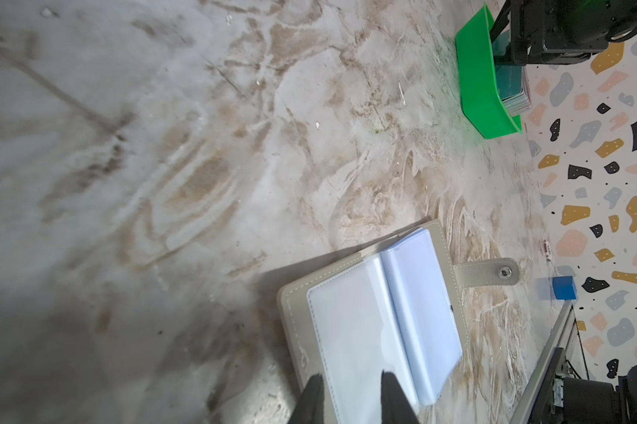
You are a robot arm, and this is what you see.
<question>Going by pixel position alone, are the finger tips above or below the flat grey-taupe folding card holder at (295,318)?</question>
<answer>below</answer>
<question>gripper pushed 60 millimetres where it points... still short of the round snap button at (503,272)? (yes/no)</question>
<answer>yes</answer>
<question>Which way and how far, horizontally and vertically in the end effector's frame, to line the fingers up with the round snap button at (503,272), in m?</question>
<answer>0.121 metres to the right, then 0.030 metres down</answer>
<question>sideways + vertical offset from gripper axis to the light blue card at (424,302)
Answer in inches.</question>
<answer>2.0 inches to the right, then 1.2 inches down</answer>
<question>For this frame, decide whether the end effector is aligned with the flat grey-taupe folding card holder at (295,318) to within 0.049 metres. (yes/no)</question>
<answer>yes</answer>
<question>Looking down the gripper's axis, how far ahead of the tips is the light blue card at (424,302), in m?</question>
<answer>0.082 metres</answer>
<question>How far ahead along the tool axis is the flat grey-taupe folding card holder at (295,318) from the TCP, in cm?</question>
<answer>2.7 centimetres</answer>
